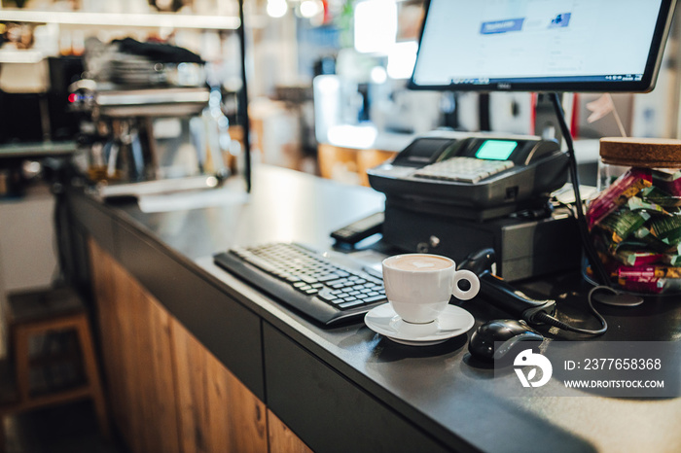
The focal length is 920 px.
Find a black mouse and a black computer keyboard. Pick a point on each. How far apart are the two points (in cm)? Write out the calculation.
Black mouse: at (500, 335), depth ≈ 114.0 cm
Black computer keyboard: at (306, 280), depth ≈ 141.3 cm
Offset across the image ≈ 25.5 cm
Depth offset = 141.3 − 114.0 = 27.3 cm
Total distance = √(offset across the image² + depth offset²) = √(25.5² + 27.3²) = 37.4 cm
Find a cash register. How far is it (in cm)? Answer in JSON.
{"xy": [480, 201], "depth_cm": 138.7}
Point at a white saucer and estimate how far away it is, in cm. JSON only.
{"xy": [419, 331], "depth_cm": 119.2}
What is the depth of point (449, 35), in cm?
163.9
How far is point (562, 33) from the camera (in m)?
1.43
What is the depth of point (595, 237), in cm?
141.7
